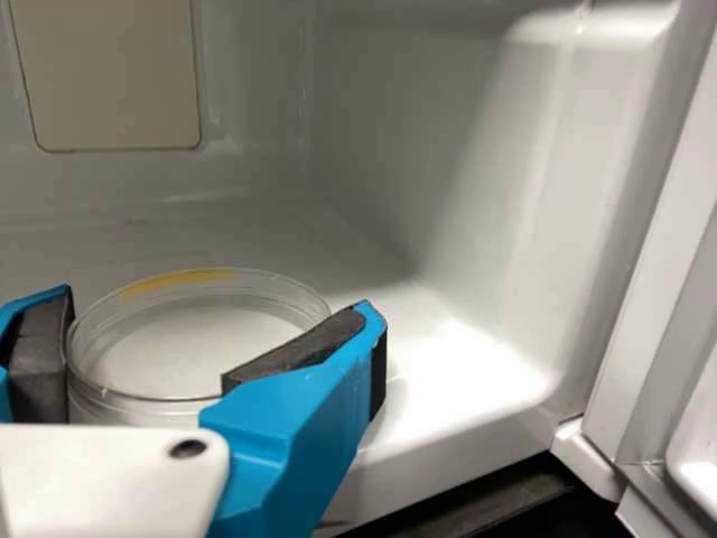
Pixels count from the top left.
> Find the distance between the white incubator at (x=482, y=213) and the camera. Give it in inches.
Close to 9.3 inches.
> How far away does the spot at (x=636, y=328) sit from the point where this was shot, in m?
Roughly 0.182 meters.
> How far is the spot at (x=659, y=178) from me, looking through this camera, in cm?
Maybe 16.7 centimeters.
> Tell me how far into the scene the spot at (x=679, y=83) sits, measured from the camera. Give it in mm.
155 millimeters.
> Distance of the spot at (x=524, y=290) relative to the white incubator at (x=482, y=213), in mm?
About 43 millimeters, straight-line.
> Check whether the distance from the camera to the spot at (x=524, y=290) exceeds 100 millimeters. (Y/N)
Y
